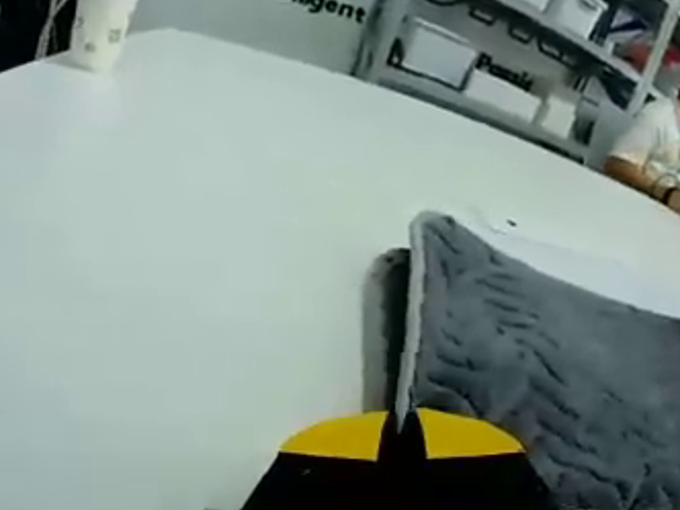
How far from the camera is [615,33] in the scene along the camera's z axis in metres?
2.321

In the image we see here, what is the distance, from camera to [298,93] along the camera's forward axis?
542mm

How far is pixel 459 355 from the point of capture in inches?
6.14

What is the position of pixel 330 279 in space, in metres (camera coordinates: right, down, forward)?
(-0.004, 0.011, 0.203)

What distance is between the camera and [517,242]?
1.031ft

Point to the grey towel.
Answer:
(613, 388)

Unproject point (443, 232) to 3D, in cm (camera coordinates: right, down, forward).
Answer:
(5.7, -1.2, 23.6)

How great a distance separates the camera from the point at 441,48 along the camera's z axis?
6.608 feet

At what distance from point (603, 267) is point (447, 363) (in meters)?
0.279

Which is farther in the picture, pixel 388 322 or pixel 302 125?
pixel 302 125

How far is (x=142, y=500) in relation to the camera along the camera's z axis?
8.7 cm

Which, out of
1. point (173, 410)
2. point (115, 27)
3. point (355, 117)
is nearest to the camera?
point (173, 410)

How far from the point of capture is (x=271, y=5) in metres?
2.147

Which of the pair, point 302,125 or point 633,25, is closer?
point 302,125

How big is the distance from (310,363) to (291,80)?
537mm

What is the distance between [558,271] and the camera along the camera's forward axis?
29.6 cm

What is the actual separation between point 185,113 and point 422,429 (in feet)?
1.060

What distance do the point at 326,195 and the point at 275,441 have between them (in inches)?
7.48
